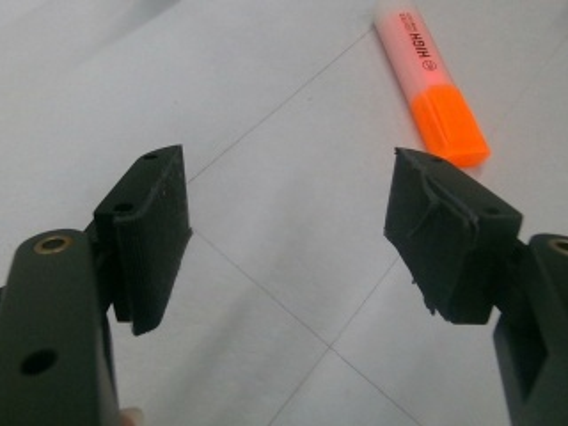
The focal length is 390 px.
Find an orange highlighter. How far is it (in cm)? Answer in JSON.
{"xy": [441, 112], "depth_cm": 17.8}
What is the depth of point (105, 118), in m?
0.195
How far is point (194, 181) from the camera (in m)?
0.176
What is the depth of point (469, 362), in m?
0.137
